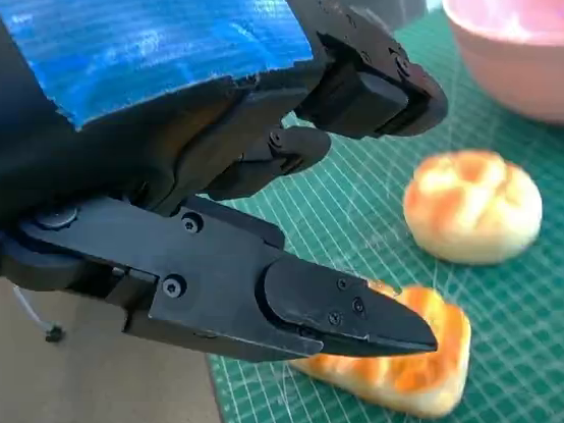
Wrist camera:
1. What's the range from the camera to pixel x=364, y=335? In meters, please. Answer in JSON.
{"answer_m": 0.108}
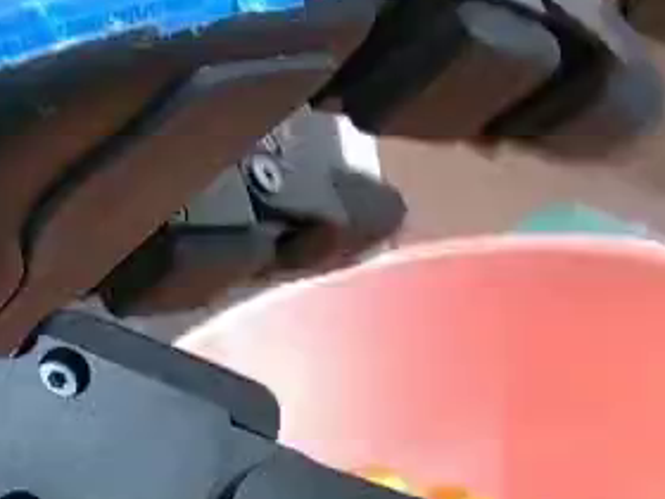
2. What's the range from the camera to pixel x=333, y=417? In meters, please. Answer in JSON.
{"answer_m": 0.269}
